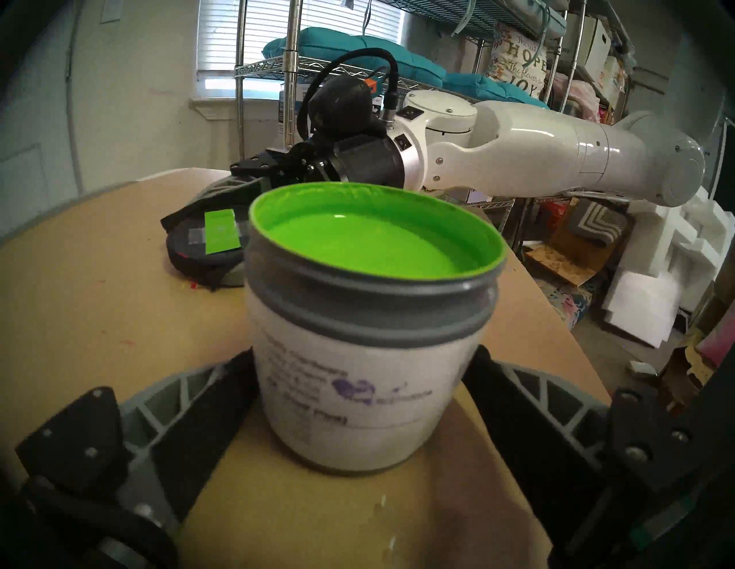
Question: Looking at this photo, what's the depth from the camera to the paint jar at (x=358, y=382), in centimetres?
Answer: 6.2 centimetres

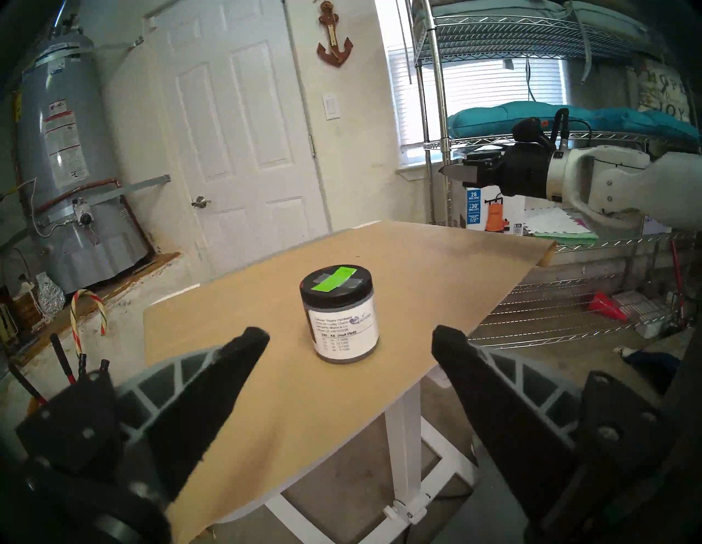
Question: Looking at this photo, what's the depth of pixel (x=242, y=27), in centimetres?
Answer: 111.1 centimetres

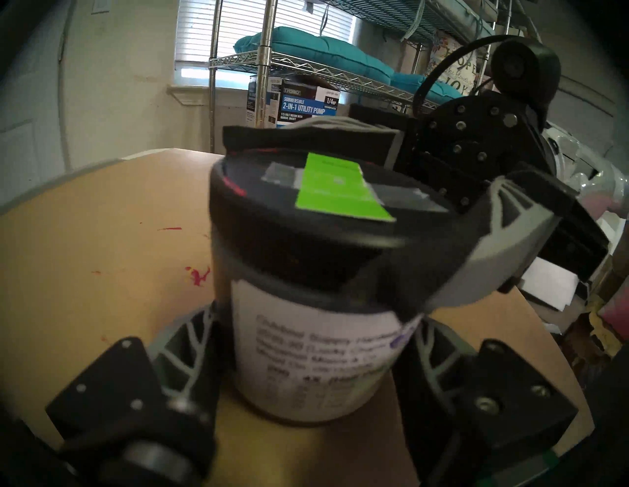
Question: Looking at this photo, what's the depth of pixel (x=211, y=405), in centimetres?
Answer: 7.3 centimetres

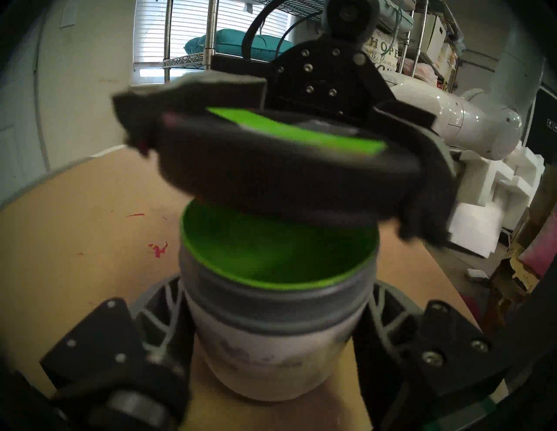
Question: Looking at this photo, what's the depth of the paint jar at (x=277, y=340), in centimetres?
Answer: 5.9 centimetres

